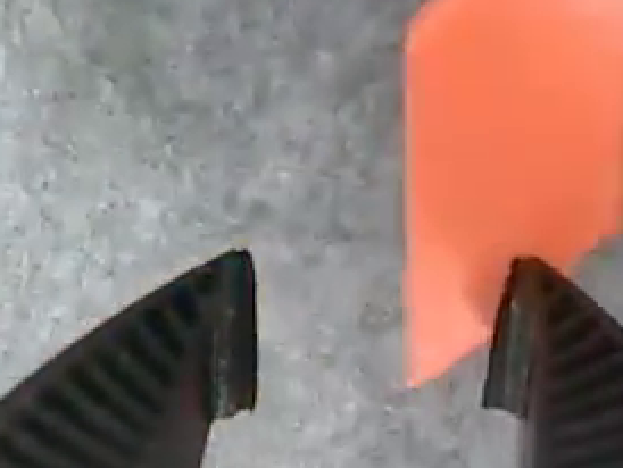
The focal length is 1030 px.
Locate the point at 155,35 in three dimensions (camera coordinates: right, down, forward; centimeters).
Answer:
(-2.1, -2.6, 13.5)

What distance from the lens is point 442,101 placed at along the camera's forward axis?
0.122 m

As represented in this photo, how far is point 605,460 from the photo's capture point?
3.74 inches

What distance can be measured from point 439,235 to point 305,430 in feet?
0.120

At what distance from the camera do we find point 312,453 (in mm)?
148

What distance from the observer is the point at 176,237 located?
0.144m

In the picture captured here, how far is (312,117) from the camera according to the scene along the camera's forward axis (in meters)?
0.131

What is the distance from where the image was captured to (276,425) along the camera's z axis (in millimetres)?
149

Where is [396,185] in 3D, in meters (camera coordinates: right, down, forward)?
(0.011, -0.006, 0.130)

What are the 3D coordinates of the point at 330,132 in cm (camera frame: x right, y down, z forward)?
(0.2, -1.3, 13.0)

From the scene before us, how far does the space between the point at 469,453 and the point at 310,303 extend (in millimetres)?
28

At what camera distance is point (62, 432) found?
0.320 ft

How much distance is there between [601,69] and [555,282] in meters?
0.025

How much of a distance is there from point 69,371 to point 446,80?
0.054 meters

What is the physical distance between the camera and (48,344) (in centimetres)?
15.8

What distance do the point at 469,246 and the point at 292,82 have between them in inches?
1.18

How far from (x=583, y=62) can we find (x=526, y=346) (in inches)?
1.27

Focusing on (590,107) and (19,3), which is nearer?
(590,107)

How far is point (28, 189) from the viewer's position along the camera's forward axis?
15.0 centimetres

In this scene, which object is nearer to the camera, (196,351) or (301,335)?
(196,351)
